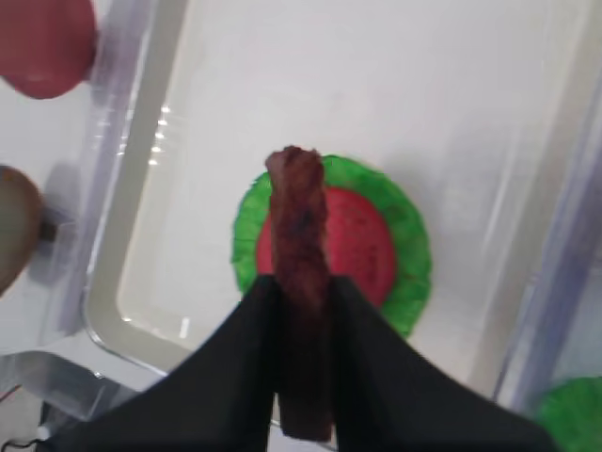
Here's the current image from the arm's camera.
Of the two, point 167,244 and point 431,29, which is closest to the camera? point 431,29
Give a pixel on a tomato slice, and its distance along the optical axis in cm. 366,250, 25.7 cm
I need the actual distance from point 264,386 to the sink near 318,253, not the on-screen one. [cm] no sink in view
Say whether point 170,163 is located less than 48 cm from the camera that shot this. yes
